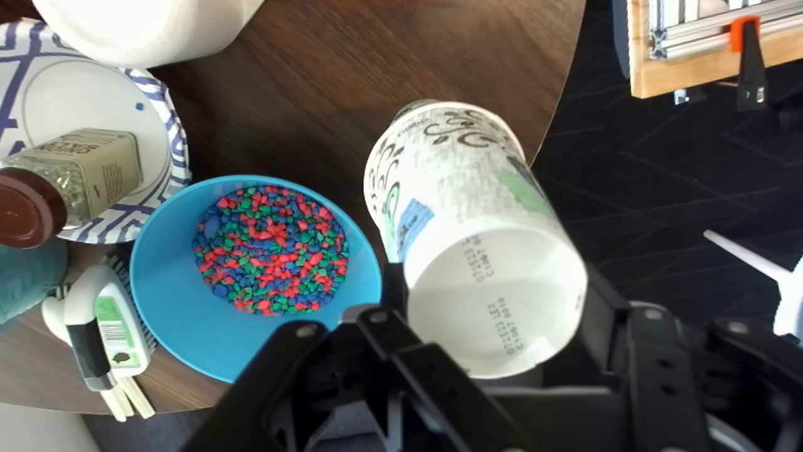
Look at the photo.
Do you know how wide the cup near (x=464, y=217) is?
Best guess: 5.6 cm.
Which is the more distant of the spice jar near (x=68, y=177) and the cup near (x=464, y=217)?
That's the spice jar.
